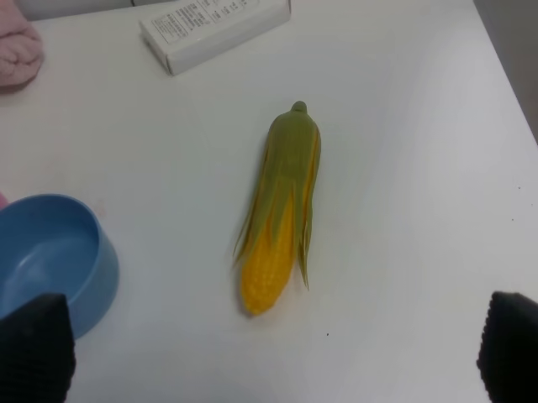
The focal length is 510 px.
Operator: How far must the end effector move forward until its tips are level with the blue bowl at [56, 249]? [mm] Use a full sentence.
Robot: In the pointing direction, the distance still to close between the jaws and the blue bowl is 292 mm.
Operator: Which way should I jog the tool to line it up with the blue bowl, left or right? Use a full sentence.
Robot: Relative to my fingers, the blue bowl is on my left.
Operator: Quick check: fingertips to the corn, along the approach axis, how far? [mm] Use a full sentence.
Robot: Ignoring sideways offset, the corn is ahead of the fingertips along the tool axis by 247 mm.
